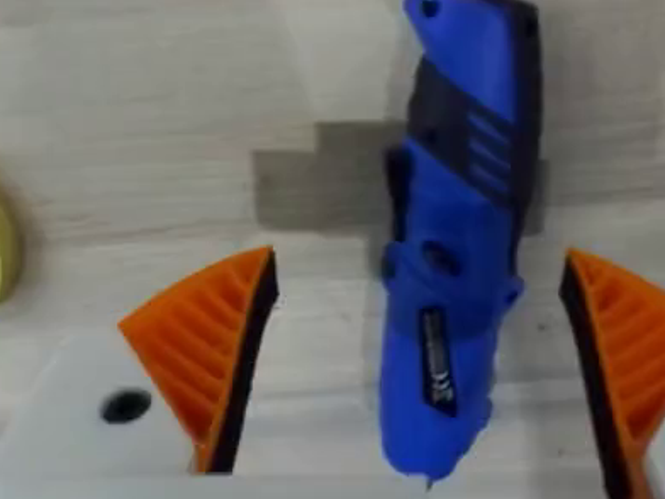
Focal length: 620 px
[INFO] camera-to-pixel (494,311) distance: 23.7 cm.
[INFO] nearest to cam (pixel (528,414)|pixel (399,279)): Pixel (399,279).
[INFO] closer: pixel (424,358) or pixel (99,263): Pixel (424,358).
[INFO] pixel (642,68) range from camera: 22.5 cm.
